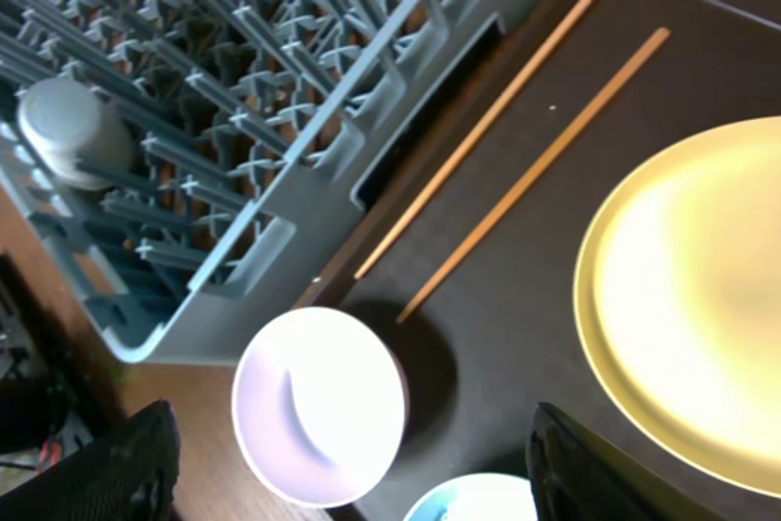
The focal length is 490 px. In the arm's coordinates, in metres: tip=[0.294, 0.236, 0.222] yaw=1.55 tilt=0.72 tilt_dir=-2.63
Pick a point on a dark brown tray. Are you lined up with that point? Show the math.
Dark brown tray: at (487, 346)
Where the gripper would land, going straight down: (498, 386)
Error right in the picture ≈ -0.005 m
Error up in the picture ≈ 0.024 m
Picture right, in the arm's axes = (cos(yaw), sin(yaw)) = (cos(1.55), sin(1.55)) = (0.021, 1.000)
Picture up, in the arm's axes = (-sin(yaw), cos(yaw)) = (-1.000, 0.021)
Move = error right × picture right + error up × picture up = -0.005 × (0.021, 1.000) + 0.024 × (-1.000, 0.021) = (-0.024, -0.004) m
Goal = tip + move = (0.294, 0.236) + (-0.024, -0.004) = (0.270, 0.232) m
Distance to move = √((-0.024)² + (-0.004)²) = 0.024 m
Lined up (within 0.02 m)? 0.024 ≥ 0.02, so no
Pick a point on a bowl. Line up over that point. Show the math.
Bowl: at (319, 394)
Where the gripper would land, going straight down: (498, 386)
Error right in the picture ≈ -0.122 m
Error up in the picture ≈ -0.010 m
Picture right, in the arm's axes = (cos(yaw), sin(yaw)) = (cos(1.55), sin(1.55)) = (0.021, 1.000)
Picture up, in the arm's axes = (-sin(yaw), cos(yaw)) = (-1.000, 0.021)
Move = error right × picture right + error up × picture up = -0.122 × (0.021, 1.000) + (-0.010) × (-1.000, 0.021) = (0.007, -0.122) m
Goal = tip + move = (0.294, 0.236) + (0.007, -0.122) = (0.301, 0.114) m
Distance to move = √(0.007² + (-0.122)²) = 0.122 m
Lined up before the move (within 0.02 m)? 0.122 ≥ 0.02, so no
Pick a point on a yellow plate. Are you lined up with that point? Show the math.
Yellow plate: at (702, 279)
Where the gripper would land, going straight down: (498, 386)
Error right in the picture ≈ 0.110 m
Error up in the picture ≈ 0.059 m
Picture right, in the arm's axes = (cos(yaw), sin(yaw)) = (cos(1.55), sin(1.55)) = (0.021, 1.000)
Picture up, in the arm's axes = (-sin(yaw), cos(yaw)) = (-1.000, 0.021)
Move = error right × picture right + error up × picture up = 0.110 × (0.021, 1.000) + 0.059 × (-1.000, 0.021) = (-0.057, 0.111) m
Goal = tip + move = (0.294, 0.236) + (-0.057, 0.111) = (0.237, 0.347) m
Distance to move = √((-0.057)² + 0.111²) = 0.125 m
Lined up (within 0.02 m)? 0.125 ≥ 0.02, so no
